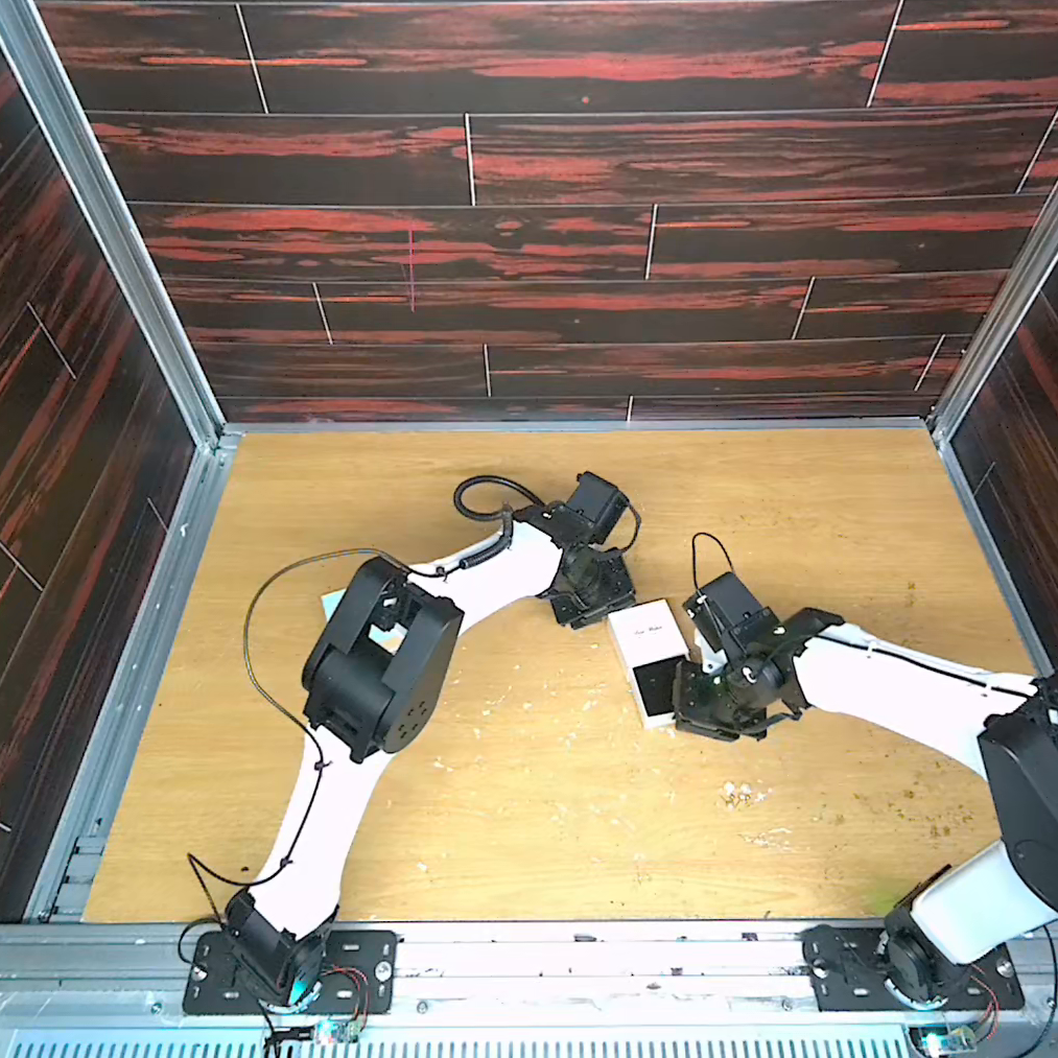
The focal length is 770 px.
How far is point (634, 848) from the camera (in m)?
0.834
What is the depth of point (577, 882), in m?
0.812
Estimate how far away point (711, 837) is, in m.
0.838
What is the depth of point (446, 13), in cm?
78.4
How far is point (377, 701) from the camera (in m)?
0.572
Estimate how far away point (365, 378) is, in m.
1.171
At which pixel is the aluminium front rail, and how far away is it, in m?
(616, 991), 0.749 m
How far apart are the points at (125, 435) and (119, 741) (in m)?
0.394
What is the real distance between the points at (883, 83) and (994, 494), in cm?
61.3
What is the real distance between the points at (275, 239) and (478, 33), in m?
0.372
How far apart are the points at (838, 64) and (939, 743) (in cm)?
70.0
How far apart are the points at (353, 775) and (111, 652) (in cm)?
59.5
